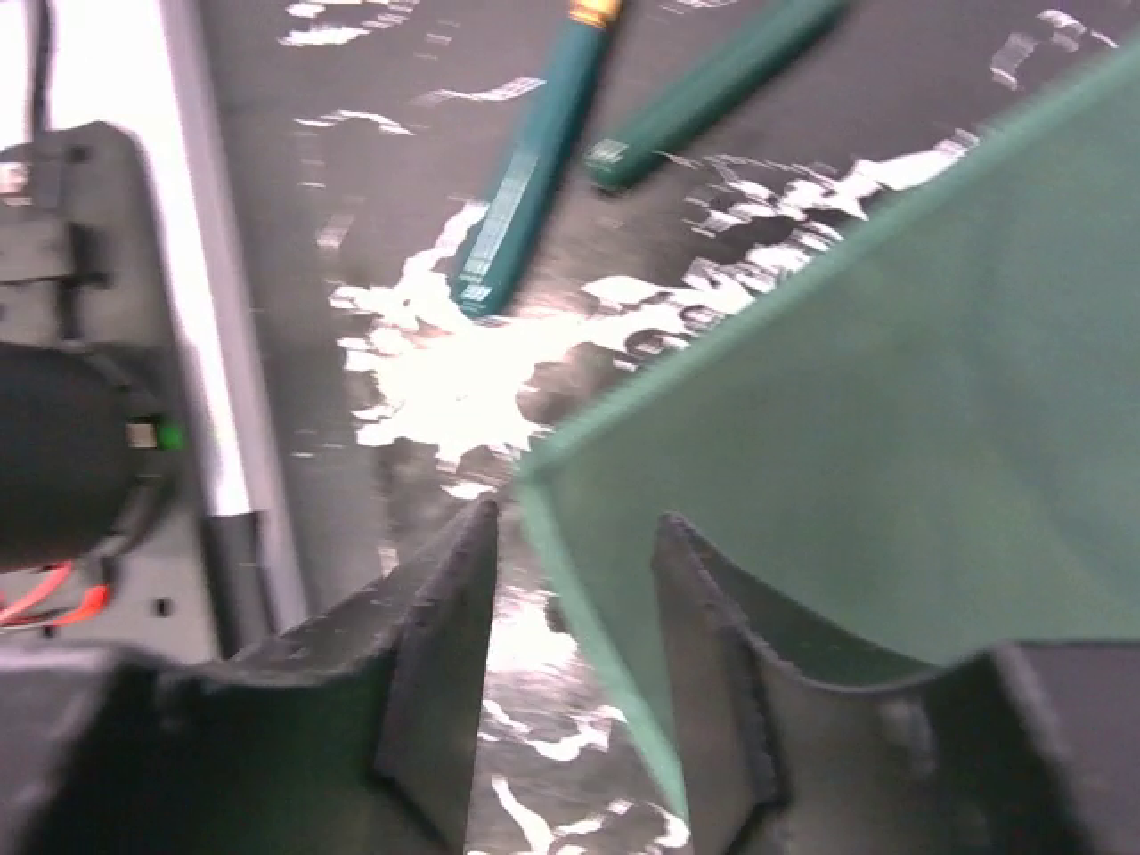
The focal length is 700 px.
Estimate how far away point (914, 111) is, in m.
0.183
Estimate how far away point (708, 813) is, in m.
0.083
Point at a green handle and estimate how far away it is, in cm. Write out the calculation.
Location: (773, 40)
Opposite edges: (697, 63), (733, 108)
Size in pixels = √((733 - 697)² + (108 - 63)²) = 58 px
Physical size ≈ 1.5 cm
Depth = focal length · physical size / size in pixels = 700 · 1.5 / 58 = 18.1 cm
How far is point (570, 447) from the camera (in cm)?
19.7
